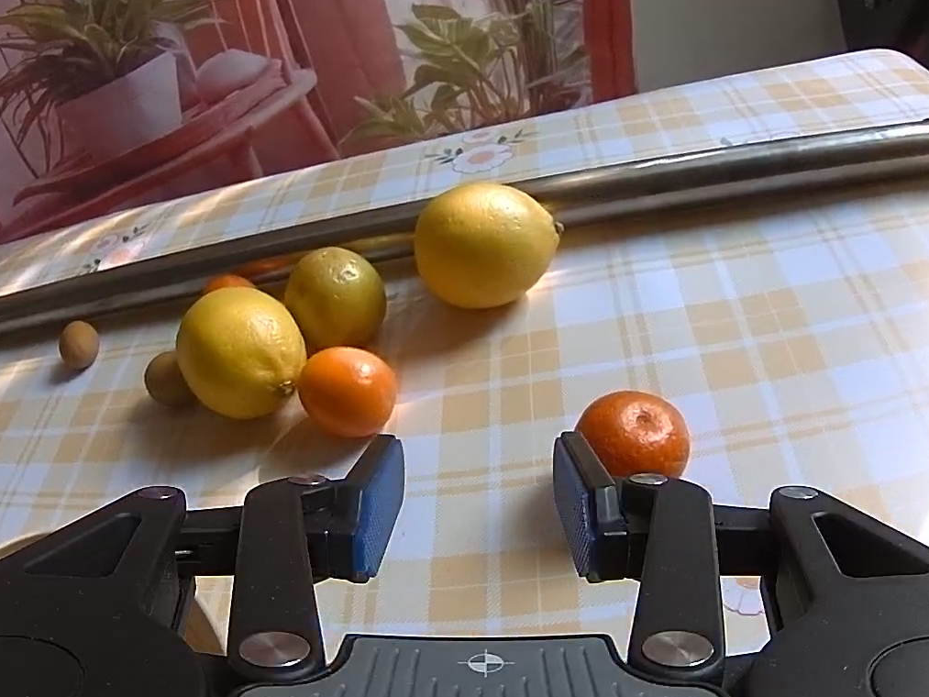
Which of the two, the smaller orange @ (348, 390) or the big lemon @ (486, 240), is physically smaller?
The smaller orange
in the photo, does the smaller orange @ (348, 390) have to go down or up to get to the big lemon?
Up
